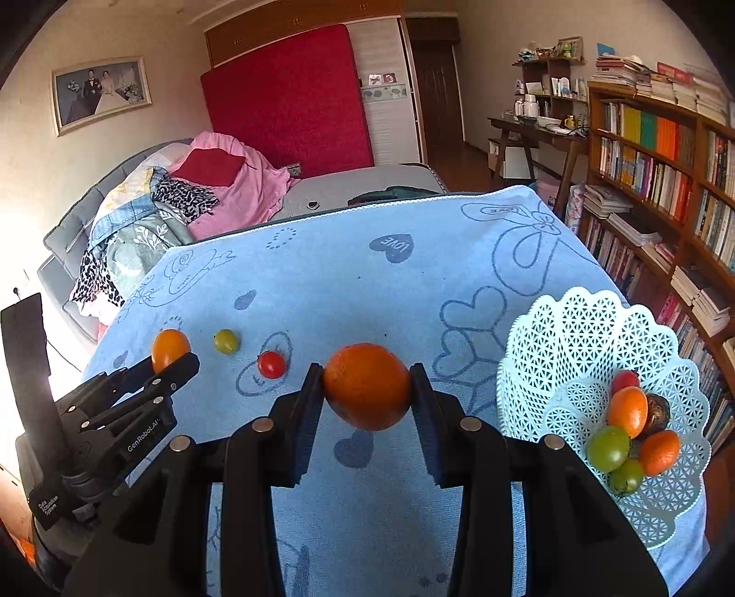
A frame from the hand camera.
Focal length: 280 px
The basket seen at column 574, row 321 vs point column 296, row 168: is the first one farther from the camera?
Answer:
no
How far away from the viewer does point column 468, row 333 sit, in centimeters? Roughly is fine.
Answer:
Close to 26 cm.
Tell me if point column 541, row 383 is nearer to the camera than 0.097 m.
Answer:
no
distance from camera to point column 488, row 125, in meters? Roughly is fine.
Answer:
It's about 3.15 m away.
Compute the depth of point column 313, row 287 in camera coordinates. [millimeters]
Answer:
Around 352 mm.
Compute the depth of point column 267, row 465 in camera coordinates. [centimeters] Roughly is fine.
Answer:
About 6 cm.
